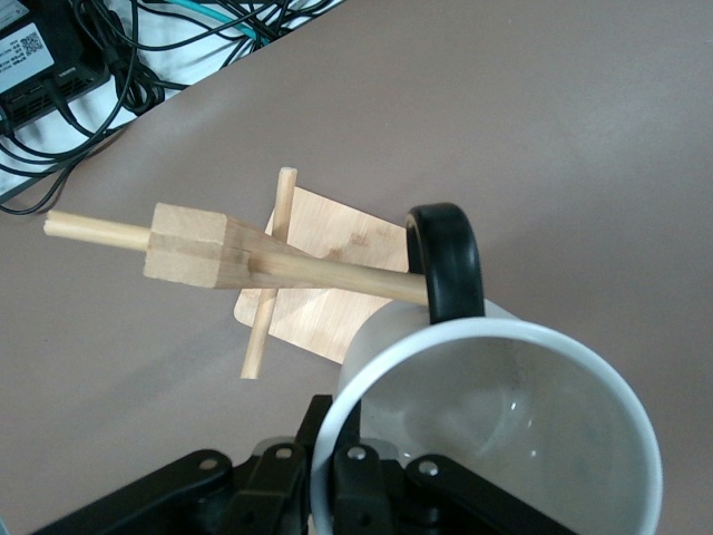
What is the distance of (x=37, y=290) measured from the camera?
1.633 ft

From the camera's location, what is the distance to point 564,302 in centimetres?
46.7

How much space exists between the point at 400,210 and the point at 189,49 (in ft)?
1.014

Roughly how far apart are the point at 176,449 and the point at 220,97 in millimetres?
403

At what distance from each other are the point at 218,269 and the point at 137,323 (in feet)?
1.357

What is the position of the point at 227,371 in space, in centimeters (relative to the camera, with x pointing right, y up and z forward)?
(-14.8, -11.2, 48.3)

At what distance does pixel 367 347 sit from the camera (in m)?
0.143

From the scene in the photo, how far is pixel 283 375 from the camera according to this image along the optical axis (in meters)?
0.480

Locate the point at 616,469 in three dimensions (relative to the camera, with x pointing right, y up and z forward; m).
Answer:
(0.078, -0.060, 0.131)

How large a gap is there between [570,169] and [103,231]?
1.523ft

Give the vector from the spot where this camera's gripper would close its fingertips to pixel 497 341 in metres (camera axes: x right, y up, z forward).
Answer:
(0.067, 0.033, 0.015)

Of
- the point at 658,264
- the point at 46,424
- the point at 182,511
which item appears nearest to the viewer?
the point at 182,511

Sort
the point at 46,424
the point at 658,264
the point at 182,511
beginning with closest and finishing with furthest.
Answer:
the point at 182,511
the point at 658,264
the point at 46,424

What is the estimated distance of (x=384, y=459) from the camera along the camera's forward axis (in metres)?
0.124

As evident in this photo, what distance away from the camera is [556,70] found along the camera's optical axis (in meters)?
0.474

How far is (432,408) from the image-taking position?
199 millimetres

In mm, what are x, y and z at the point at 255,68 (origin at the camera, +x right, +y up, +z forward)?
(-119, 233, 491)

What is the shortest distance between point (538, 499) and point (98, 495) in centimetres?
51.8

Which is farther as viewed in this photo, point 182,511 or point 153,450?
point 153,450

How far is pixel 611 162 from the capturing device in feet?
1.537

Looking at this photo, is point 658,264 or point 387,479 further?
point 658,264

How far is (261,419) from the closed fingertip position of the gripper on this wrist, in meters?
0.346

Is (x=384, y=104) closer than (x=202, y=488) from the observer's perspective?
No

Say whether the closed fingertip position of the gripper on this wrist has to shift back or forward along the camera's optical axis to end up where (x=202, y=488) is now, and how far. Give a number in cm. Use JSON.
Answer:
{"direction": "back", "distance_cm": 6.1}

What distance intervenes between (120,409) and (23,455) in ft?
0.412

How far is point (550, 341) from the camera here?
0.380 ft

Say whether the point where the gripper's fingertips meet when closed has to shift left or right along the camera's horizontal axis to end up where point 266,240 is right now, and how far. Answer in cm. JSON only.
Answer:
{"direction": "left", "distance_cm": 2.5}
